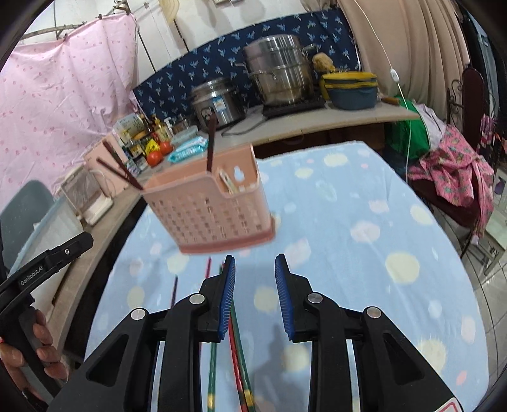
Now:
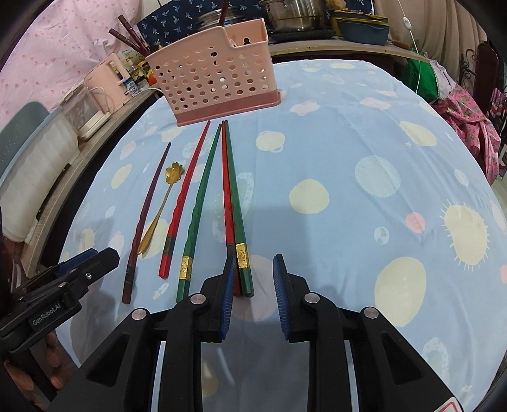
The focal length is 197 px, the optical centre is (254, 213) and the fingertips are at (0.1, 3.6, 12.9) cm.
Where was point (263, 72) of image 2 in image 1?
[256, 216]
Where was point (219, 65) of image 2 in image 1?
[212, 210]
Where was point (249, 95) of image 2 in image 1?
[245, 235]
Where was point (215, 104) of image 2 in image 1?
[214, 242]
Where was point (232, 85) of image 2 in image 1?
[228, 227]
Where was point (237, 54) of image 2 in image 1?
[229, 202]
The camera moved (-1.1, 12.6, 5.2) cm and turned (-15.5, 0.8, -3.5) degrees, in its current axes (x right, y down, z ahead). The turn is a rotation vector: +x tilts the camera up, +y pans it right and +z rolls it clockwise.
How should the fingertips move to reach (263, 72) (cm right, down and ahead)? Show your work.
In image 1: (256, 216)
Lens distortion: too large to triangulate
Depth ≈ 22.8 cm
Right of the camera ≈ 1.2 cm
Down from the camera ≈ -20.0 cm
From the fingertips = (right, down, depth) − fingertips = (1.2, -20.0, 22.8) − (0.1, 3.6, 12.9) = (1.1, -23.6, 9.9) cm
Between the fingers? no
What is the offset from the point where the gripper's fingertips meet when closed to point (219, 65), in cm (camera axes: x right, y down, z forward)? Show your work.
In image 1: (212, 210)
Lens distortion: too large to triangulate
Depth ≈ 21.6 cm
Right of the camera ≈ -5.0 cm
Down from the camera ≈ -20.8 cm
From the fingertips = (right, down, depth) − fingertips = (-5.0, -20.8, 21.6) − (0.1, 3.6, 12.9) = (-5.1, -24.4, 8.7) cm
Between the fingers? no
